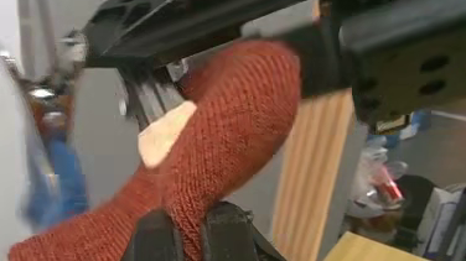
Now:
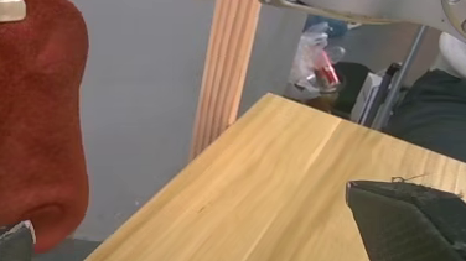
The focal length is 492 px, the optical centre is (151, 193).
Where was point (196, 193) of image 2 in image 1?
out of view
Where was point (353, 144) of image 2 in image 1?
out of view
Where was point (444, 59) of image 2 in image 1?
out of view
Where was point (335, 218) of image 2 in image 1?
out of view
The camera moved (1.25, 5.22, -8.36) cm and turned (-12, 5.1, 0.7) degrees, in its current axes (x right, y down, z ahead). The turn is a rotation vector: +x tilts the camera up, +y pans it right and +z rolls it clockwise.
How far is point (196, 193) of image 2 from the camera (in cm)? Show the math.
Match in image 1: out of view, so can't triangulate
Depth by eye ≈ 40.8 cm
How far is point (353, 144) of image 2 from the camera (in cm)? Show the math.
Match in image 1: out of view, so can't triangulate
Depth by eye ≈ 51.0 cm
